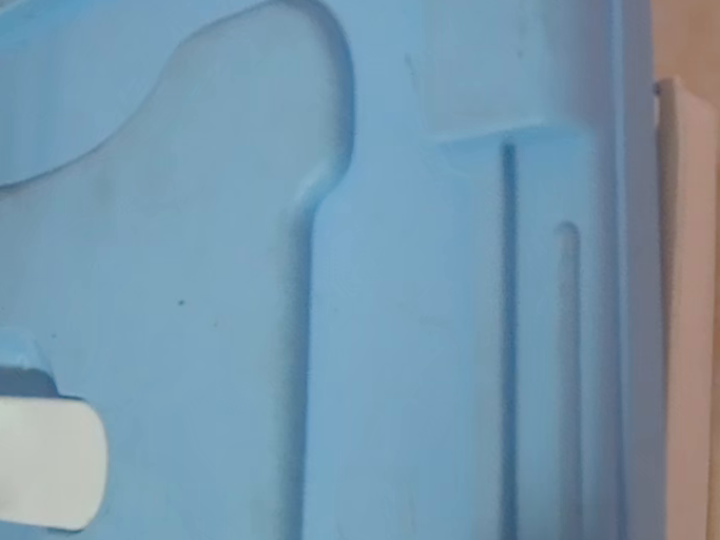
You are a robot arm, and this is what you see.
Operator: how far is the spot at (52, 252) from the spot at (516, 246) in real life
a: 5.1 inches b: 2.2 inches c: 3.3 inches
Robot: a
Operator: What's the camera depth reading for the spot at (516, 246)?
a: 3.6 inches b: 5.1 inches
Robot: a
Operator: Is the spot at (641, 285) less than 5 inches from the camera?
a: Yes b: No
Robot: a
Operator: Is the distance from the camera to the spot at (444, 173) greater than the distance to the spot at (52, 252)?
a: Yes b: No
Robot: b
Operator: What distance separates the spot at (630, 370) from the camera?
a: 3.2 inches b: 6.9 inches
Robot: a
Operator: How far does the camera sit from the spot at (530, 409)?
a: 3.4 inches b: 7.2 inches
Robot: a
